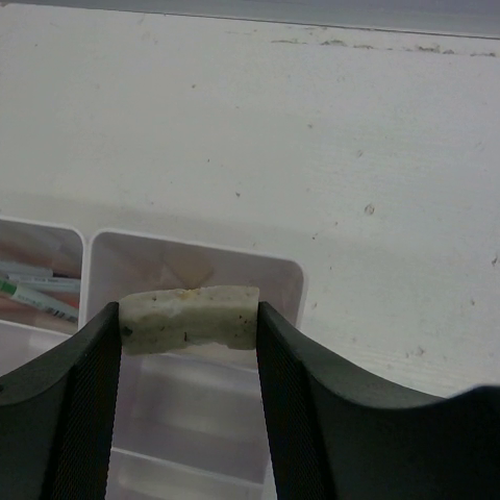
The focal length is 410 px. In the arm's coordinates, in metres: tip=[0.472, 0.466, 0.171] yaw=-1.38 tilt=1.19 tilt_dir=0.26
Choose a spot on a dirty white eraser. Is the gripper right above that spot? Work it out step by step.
Dirty white eraser: pixel (189, 318)
Spot straight below the gripper: (189, 305)
Gap right in the image: about 0.001 m
Gap up in the image: about -0.005 m
Image right, in the arm's axes = (cos(yaw), sin(yaw)) = (cos(-1.38), sin(-1.38)) = (0.190, -0.982)
Image up, in the arm's axes = (-sin(yaw), cos(yaw)) = (0.982, 0.190)
Move = gap right * image right + gap up * image up = 0.001 * (0.190, -0.982) + (-0.005) * (0.982, 0.190) = (-0.005, -0.002) m
Goal = tip + move = (0.472, 0.466) + (-0.005, -0.002) = (0.467, 0.464) m
Length of the move = sqrt((-0.005)^2 + (-0.002)^2) = 0.005 m
Lined up (within 0.02 m)? 0.005 < 0.02, so yes
